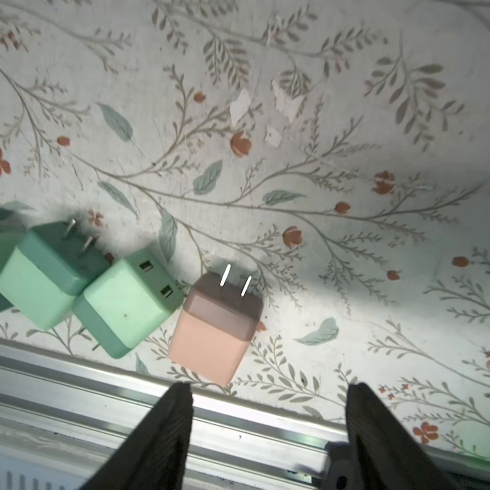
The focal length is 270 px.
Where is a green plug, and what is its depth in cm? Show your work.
Pixel: (132, 298)
Edges: (103, 273), (153, 331)
Span in pixels = sqrt((153 - 103)^2 + (331 - 273)^2) = 77 px
Real span: about 4.0 cm
Depth = focal length * real span / span in pixels = 270 * 4.0 / 77 = 14.0 cm
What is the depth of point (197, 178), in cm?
16.0
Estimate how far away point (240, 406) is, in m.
0.18
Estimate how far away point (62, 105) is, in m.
0.16
